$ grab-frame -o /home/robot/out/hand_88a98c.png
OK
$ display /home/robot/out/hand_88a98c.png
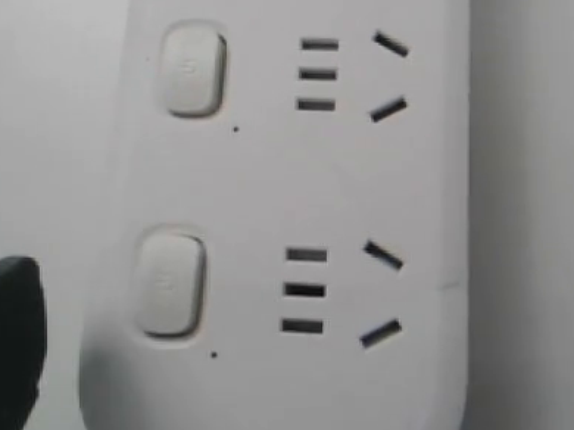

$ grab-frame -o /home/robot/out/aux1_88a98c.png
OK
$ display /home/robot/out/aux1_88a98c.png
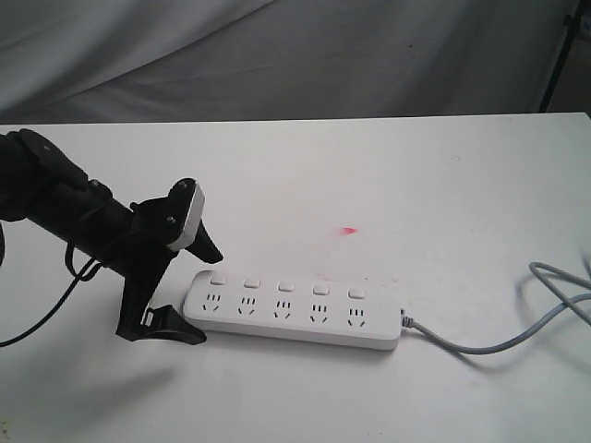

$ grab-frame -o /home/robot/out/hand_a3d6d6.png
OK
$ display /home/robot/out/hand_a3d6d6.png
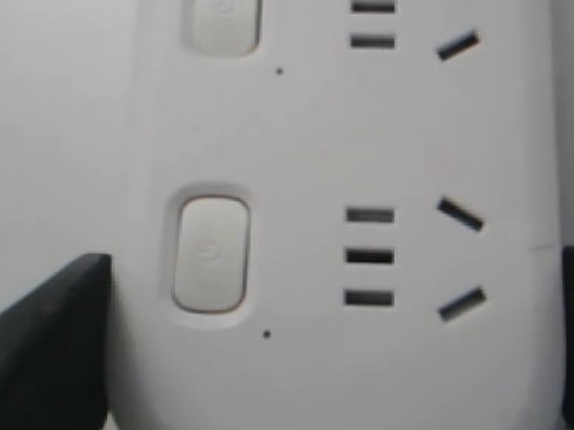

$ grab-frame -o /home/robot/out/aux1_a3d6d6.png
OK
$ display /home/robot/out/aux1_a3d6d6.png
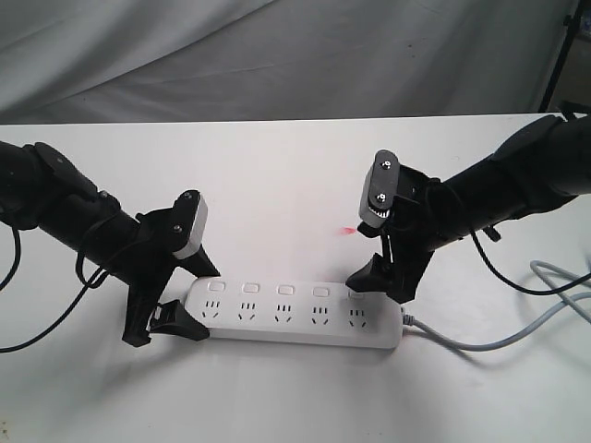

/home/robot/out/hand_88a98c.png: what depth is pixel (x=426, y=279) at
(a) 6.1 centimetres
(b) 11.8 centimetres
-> (b)
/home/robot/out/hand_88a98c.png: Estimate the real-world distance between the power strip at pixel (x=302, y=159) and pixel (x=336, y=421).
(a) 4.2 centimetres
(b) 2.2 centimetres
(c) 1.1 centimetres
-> (a)
